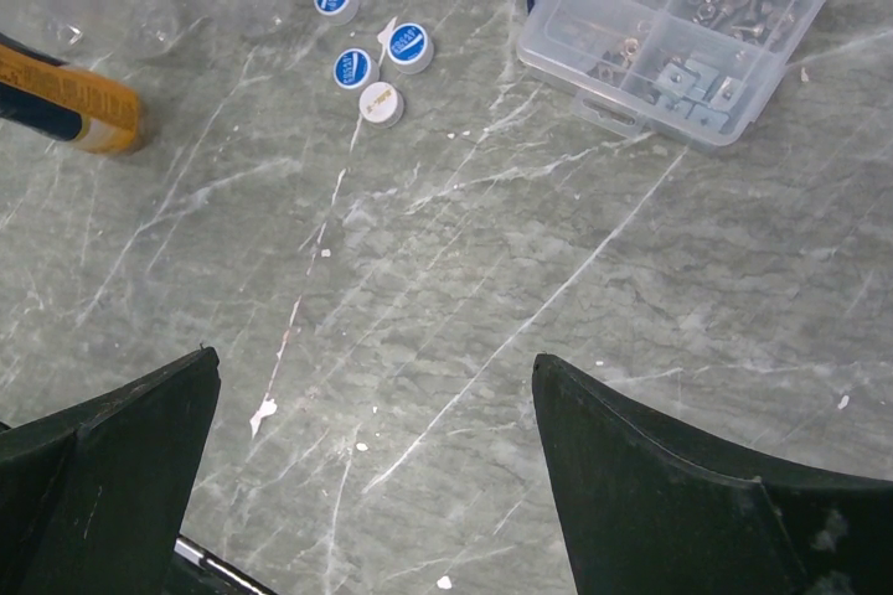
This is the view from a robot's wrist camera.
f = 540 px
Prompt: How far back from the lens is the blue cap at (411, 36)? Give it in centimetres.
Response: About 36.7 centimetres.

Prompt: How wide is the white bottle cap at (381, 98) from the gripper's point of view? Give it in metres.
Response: About 0.031 metres.

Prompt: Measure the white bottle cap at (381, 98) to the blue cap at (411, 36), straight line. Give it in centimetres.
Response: About 4.5 centimetres.

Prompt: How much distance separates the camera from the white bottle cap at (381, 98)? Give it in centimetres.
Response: About 37.5 centimetres.

